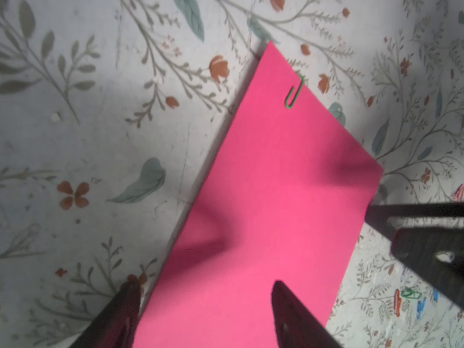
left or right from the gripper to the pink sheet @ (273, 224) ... right
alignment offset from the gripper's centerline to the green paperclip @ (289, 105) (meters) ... 0.053 right and 0.070 up
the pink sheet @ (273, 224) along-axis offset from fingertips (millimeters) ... 39
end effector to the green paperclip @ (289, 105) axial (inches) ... 2.6
